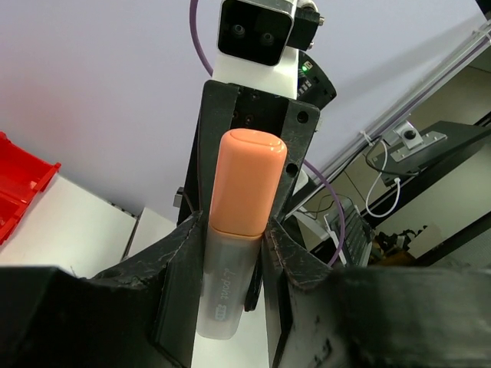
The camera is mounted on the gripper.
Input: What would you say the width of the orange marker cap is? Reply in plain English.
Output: That'd be about 23 mm.
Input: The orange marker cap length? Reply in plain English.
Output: I'd say 41 mm.
